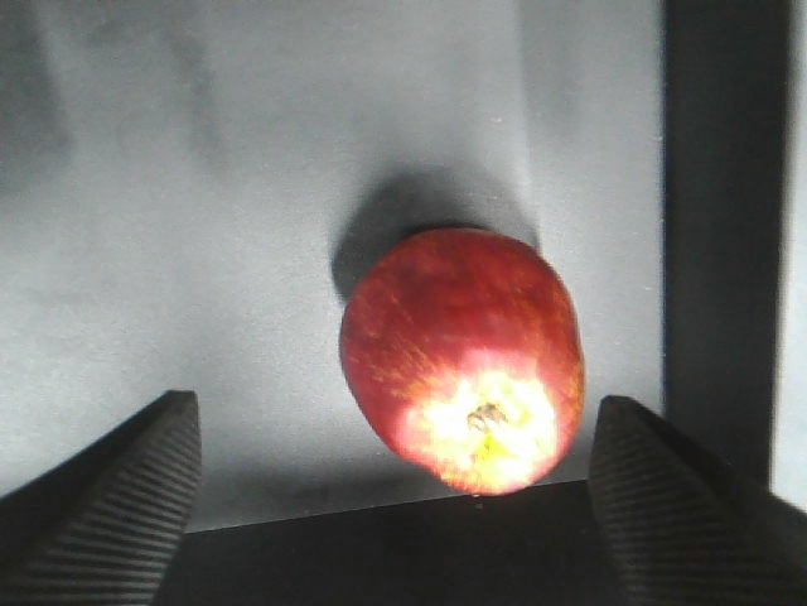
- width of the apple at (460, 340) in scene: 7 centimetres
